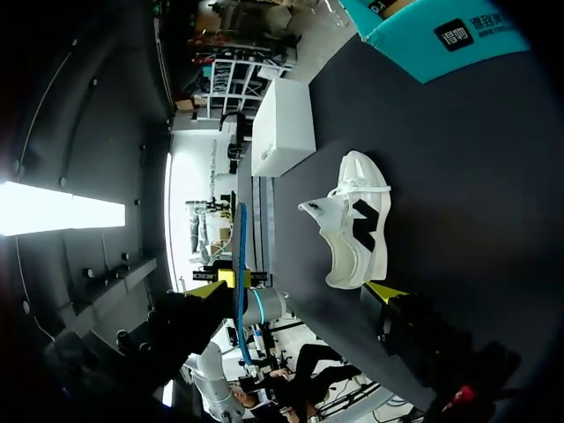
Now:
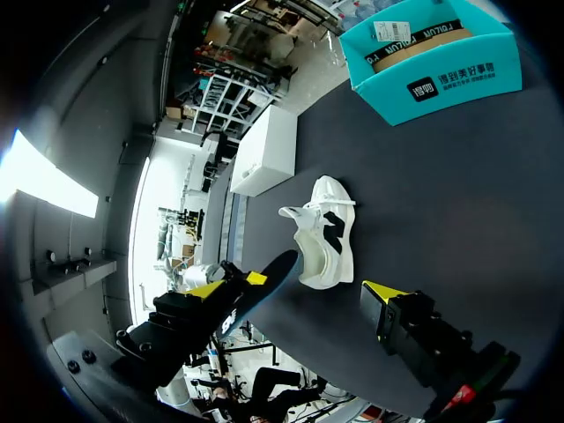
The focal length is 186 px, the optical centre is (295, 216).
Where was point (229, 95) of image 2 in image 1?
[237, 75]
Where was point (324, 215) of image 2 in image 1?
[354, 205]
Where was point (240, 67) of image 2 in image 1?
[240, 46]
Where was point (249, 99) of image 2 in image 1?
[259, 74]
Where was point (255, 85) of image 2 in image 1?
[261, 61]
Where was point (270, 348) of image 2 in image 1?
hidden
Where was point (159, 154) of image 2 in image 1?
[180, 147]
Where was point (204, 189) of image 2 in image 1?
[232, 171]
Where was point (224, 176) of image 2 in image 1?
[248, 156]
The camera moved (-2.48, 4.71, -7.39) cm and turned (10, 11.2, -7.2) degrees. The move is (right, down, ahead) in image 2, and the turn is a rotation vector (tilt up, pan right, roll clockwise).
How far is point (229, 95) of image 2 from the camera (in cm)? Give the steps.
In image 1: (237, 75)
Lens distortion: too large to triangulate
Estimated depth ≈ 340.7 cm
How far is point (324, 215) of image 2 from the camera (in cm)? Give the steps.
In image 1: (354, 205)
Lens distortion: small
With the camera's turn undone = (354, 205) rotated by (-10, -11.2, 7.2) degrees = (315, 242)
Shift in y = 242 − 215 = 27 px
Pixels from centre = 242 − 216 = 26 px
Depth = (focal length × move down − pixels from centre × move ahead) ÷ shift = (186 × 4.71 − 26 × (-7.39)) ÷ 27 = (876.06 − (-192.14)) ÷ 27 = 1068.2 ÷ 27 = 39.6 cm
